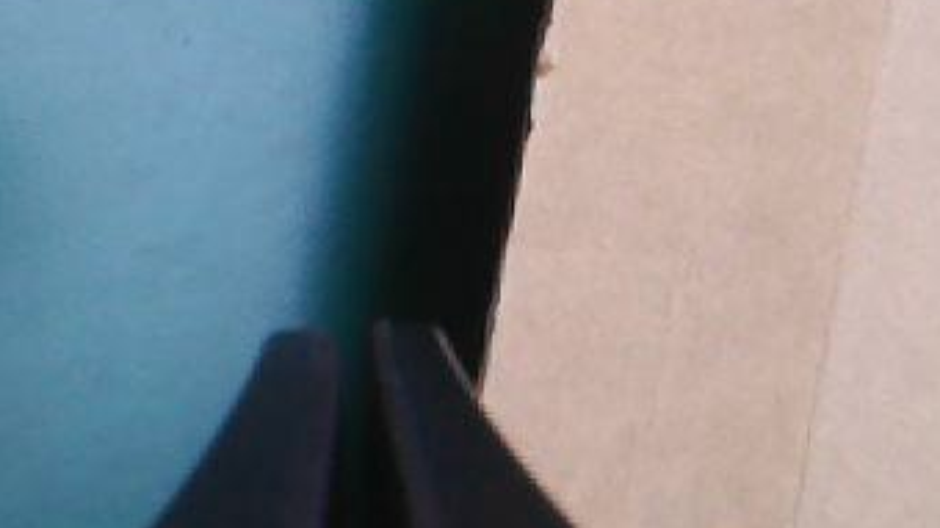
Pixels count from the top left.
the box at [905, 308] offset from gripper (L/R): 0.11 m right
gripper advance needed to reach the box at [905, 308]: 0.14 m
